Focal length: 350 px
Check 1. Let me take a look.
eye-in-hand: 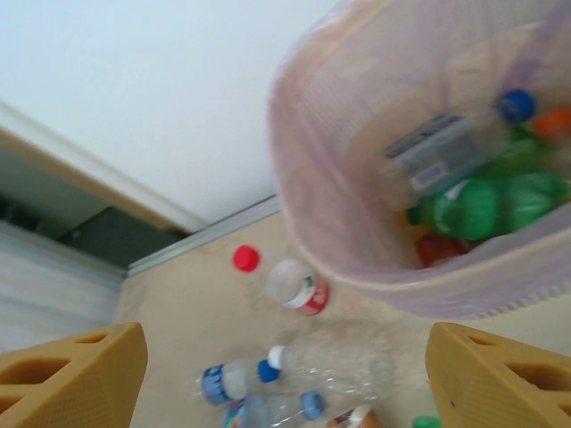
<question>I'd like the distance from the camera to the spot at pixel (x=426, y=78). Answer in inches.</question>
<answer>13.2 in.</answer>
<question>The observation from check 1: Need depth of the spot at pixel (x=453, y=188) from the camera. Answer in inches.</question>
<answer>13.6 in.</answer>
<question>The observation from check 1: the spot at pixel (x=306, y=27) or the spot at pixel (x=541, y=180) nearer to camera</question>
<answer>The spot at pixel (x=541, y=180).</answer>
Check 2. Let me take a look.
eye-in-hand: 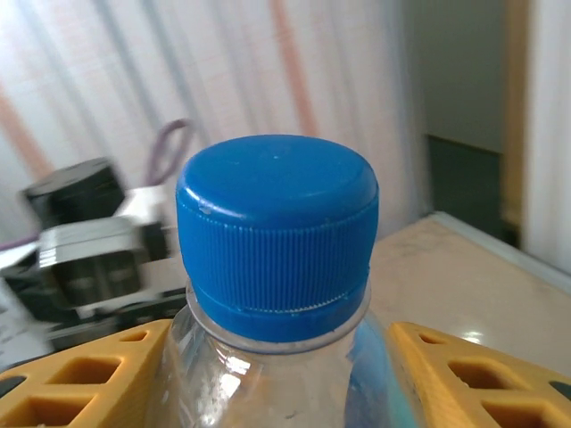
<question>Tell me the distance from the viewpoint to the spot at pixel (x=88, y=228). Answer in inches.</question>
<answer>6.7 in.</answer>
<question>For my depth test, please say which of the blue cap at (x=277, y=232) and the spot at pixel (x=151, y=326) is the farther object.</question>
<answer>The spot at pixel (x=151, y=326).</answer>
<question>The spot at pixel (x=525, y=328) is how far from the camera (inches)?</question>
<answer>22.4 in.</answer>
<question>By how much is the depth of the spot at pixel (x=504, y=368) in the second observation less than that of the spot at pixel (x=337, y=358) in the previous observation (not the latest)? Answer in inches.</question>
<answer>14.1 in.</answer>
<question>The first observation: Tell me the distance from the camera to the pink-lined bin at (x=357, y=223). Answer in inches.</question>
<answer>11.4 in.</answer>
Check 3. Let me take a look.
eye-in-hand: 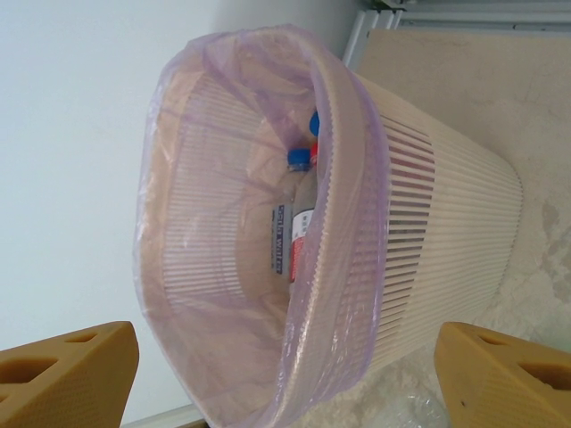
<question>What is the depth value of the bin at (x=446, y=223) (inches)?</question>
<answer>9.4 in.</answer>
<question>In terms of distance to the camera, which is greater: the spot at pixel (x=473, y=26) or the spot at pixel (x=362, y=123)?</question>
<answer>The spot at pixel (x=473, y=26).</answer>
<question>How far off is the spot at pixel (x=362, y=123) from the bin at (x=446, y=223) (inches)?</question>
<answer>4.6 in.</answer>
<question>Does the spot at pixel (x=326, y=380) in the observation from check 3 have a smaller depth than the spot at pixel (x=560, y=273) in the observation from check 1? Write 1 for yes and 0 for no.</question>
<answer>0</answer>
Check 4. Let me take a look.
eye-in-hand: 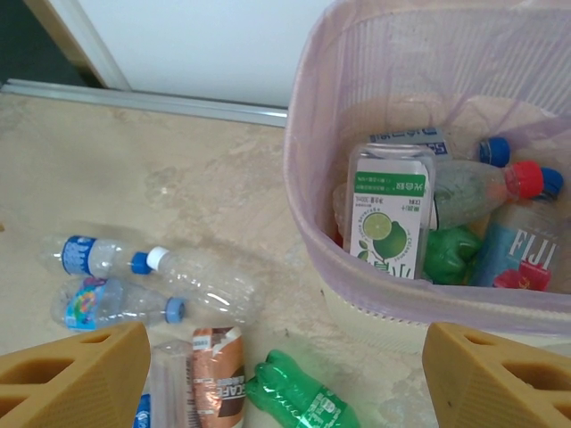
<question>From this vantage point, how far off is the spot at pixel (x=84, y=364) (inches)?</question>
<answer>2.7 in.</answer>
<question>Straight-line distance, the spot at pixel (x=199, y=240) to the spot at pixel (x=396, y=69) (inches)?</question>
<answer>13.8 in.</answer>
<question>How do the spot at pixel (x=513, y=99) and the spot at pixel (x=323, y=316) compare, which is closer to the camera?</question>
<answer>The spot at pixel (x=513, y=99).</answer>
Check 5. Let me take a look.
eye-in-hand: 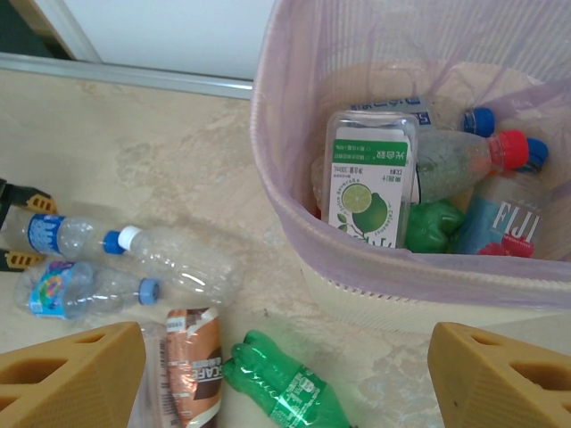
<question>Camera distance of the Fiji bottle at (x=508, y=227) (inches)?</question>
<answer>11.3 in.</answer>
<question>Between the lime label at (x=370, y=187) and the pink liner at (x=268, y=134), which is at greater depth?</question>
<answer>The lime label.</answer>
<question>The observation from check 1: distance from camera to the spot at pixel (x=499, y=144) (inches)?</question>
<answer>13.3 in.</answer>
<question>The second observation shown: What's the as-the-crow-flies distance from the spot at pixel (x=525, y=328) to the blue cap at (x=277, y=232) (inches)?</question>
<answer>26.4 in.</answer>
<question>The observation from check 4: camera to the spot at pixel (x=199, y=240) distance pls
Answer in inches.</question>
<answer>20.5 in.</answer>
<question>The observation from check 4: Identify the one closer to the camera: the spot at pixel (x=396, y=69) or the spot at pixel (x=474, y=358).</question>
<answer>The spot at pixel (x=474, y=358).</answer>
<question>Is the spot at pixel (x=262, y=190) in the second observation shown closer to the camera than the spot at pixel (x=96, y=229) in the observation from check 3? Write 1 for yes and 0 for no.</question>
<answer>1</answer>
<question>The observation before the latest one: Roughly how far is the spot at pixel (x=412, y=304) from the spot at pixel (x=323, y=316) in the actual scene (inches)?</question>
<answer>11.8 in.</answer>
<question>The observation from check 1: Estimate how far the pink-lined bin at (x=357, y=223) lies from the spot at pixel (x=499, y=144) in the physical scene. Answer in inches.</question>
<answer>6.8 in.</answer>
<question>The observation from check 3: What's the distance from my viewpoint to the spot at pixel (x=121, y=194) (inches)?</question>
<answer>20.5 in.</answer>
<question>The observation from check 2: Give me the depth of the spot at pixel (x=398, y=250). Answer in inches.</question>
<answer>32.6 in.</answer>
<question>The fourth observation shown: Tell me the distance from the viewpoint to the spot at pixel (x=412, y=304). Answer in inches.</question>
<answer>6.4 in.</answer>
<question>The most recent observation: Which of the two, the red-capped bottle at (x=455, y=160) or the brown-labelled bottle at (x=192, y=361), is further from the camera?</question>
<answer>The brown-labelled bottle.</answer>
